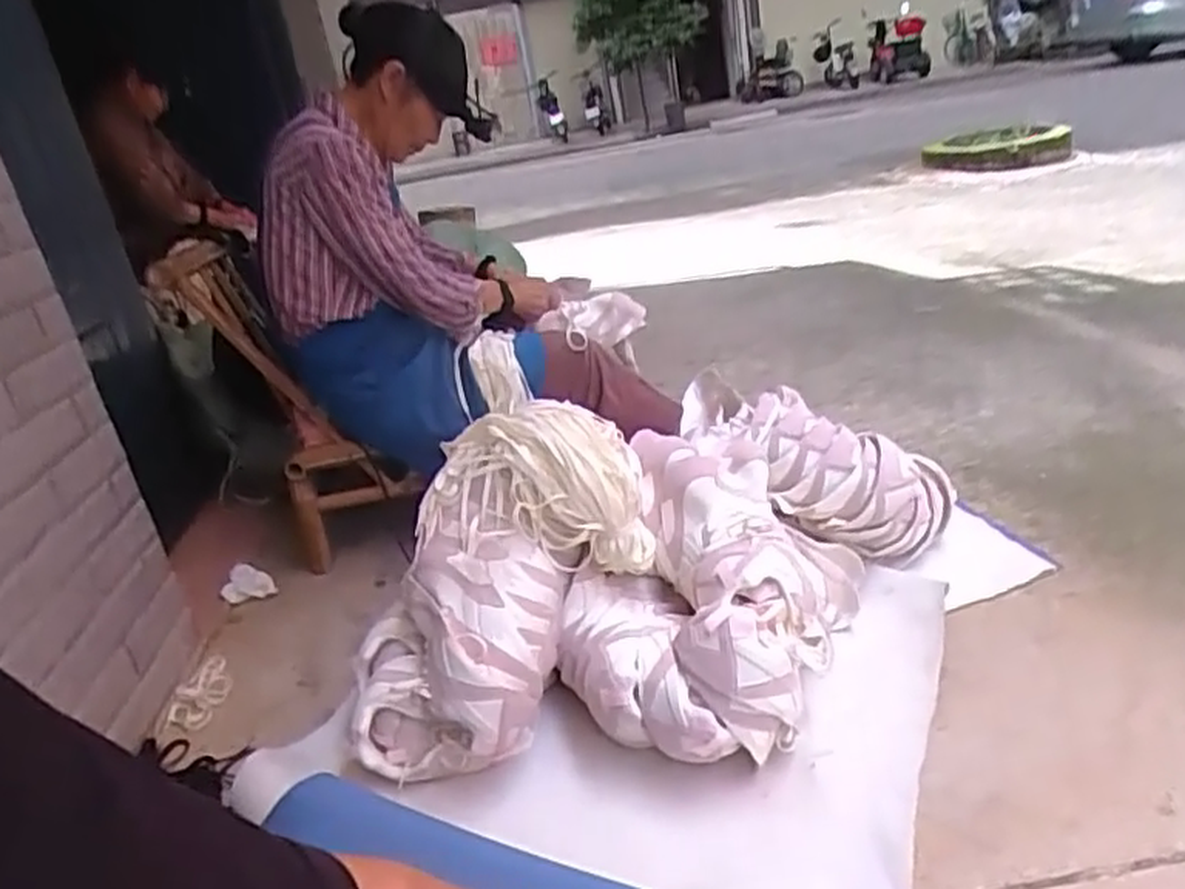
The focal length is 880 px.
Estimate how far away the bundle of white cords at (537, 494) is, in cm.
117.5
